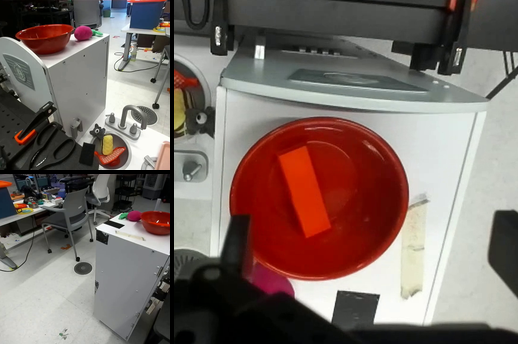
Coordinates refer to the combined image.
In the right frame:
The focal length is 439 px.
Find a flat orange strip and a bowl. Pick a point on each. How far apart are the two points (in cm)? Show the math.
Flat orange strip: at (304, 192), depth ≈ 41.9 cm
Bowl: at (363, 207), depth ≈ 42.9 cm
Gap across the image ≈ 6.0 cm
Depth gap = 42.9 - 41.9 = 1.0 cm
Straight-line distance = √(gap across the image² + depth gap²) = √(6.0² + 1.0²) = 6.1 cm
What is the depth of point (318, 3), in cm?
49.8
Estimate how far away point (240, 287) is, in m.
0.109
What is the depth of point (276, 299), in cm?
9.6
